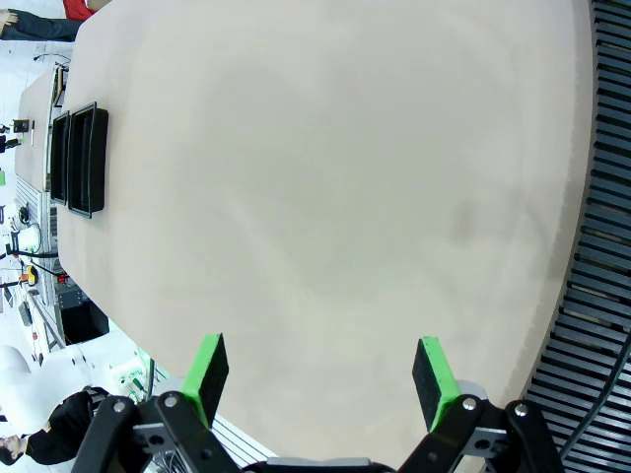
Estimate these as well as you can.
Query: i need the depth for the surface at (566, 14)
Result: roughly 15.1 centimeters
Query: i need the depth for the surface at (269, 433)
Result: roughly 34.8 centimeters
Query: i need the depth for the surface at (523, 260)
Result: roughly 19.8 centimeters
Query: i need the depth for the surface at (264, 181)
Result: roughly 30.6 centimeters
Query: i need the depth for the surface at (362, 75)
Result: roughly 24.1 centimeters
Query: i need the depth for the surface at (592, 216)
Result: roughly 15.3 centimeters
